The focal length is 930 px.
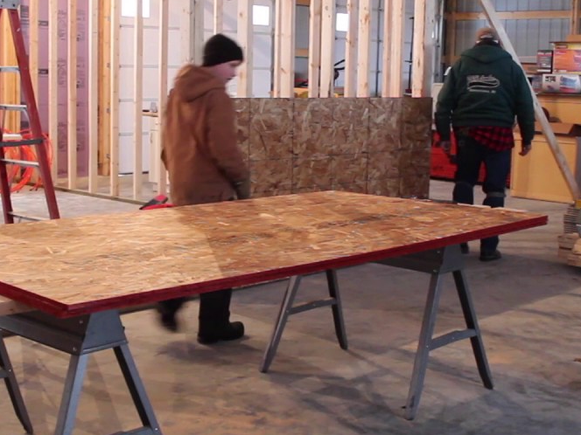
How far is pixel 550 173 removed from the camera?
33.8 feet

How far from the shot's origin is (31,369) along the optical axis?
4.39 metres

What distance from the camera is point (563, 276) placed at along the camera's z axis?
22.3 feet

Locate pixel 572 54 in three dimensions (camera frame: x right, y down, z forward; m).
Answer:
(3.05, -1.77, 10.16)

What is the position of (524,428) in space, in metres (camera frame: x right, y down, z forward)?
(0.95, 0.85, 3.84)

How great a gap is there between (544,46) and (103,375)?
14713 mm

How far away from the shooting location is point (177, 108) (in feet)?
14.6

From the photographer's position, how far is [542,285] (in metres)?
6.48

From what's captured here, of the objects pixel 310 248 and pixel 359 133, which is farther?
pixel 359 133

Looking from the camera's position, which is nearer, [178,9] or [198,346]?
[198,346]

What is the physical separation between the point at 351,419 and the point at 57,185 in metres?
7.62

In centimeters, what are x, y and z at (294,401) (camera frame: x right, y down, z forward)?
(2, 79, 404)

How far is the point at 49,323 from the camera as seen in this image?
2.70 m

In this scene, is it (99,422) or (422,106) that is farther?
(422,106)

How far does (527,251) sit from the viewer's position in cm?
767

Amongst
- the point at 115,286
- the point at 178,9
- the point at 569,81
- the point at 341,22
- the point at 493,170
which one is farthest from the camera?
the point at 341,22

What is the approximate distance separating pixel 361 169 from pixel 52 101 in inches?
177

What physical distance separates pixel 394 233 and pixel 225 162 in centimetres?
111

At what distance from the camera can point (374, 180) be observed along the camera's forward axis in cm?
739

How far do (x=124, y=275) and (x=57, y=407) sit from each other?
1.46 meters

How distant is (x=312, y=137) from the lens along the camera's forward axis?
22.4 feet

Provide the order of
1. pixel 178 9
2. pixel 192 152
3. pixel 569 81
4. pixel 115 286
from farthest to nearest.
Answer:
pixel 178 9 → pixel 569 81 → pixel 192 152 → pixel 115 286

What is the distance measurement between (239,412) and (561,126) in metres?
7.20
